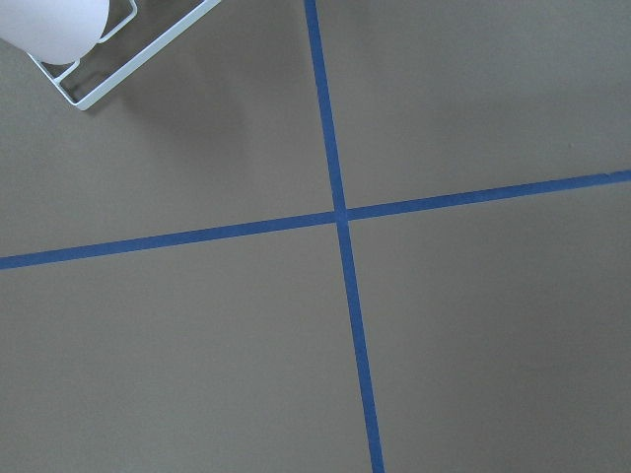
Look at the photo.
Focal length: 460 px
pixel (321, 20) depth (from camera):
38.8 cm
measured distance pixel (11, 51) to pixel (234, 431):
36.5 cm
range pixel (387, 78) to pixel (306, 101):
7.2 cm
range pixel (271, 338) to pixel (539, 410):
23.0 cm
